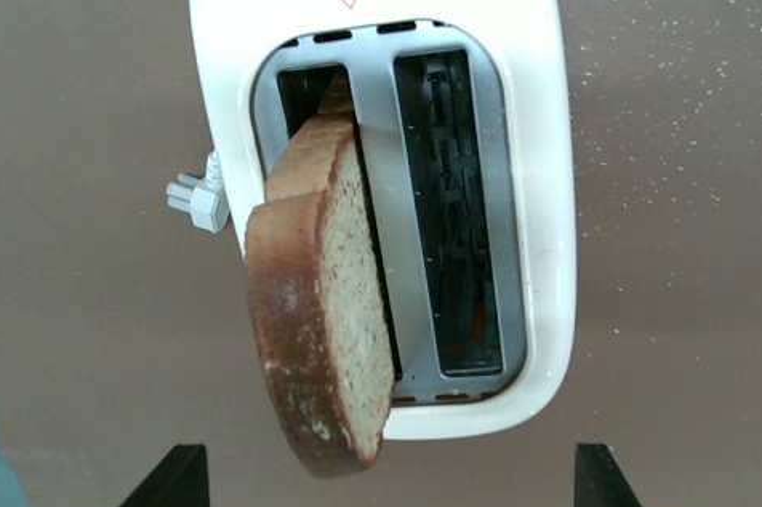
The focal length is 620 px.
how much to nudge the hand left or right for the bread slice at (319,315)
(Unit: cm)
left 2.0 centimeters
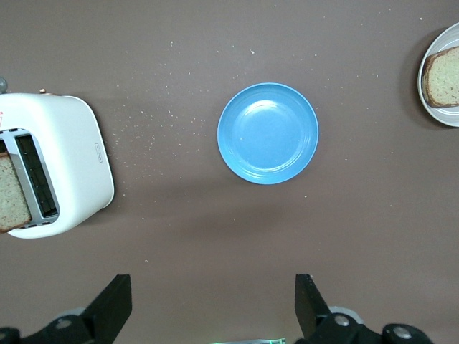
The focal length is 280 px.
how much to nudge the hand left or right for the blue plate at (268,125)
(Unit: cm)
right 8.2 centimeters
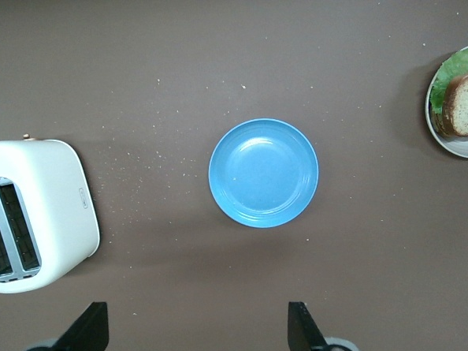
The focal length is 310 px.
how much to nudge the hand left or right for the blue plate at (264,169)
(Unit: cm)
right 9.4 centimeters
